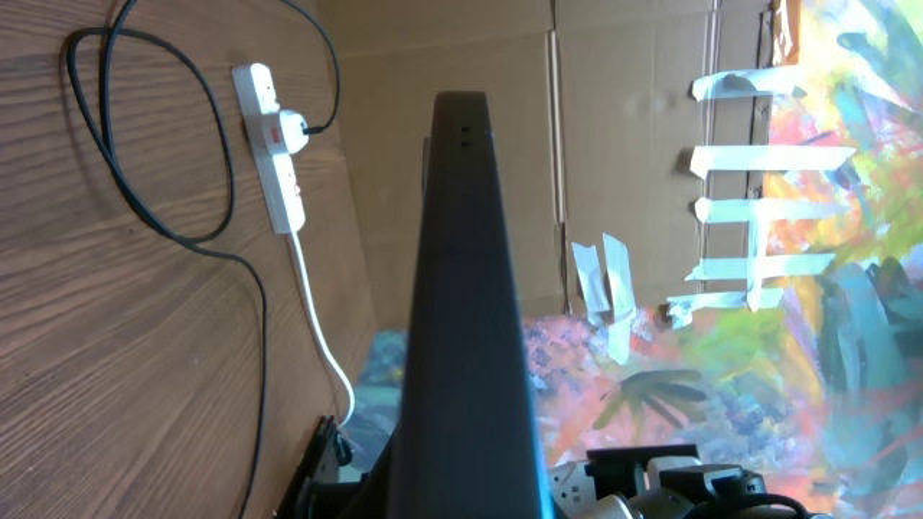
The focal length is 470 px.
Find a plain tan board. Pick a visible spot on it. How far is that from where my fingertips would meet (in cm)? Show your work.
Where the fingertips would meet: at (458, 425), depth ≈ 9.5 cm
Plain tan board: at (372, 26), depth ≈ 90.0 cm
Forward = object depth − fingertip depth = 90.0 − 9.5 = 80.5 cm
Right of the fingertips ≈ -17.3 cm
Down from the fingertips ≈ -48.4 cm
Distance = √(forward² + right² + down²) = √(80.5² + (-17.3)² + (-48.4)²) = 95.5 cm
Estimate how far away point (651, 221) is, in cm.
101.8
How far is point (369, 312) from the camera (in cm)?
103.6
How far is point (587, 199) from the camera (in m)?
1.003
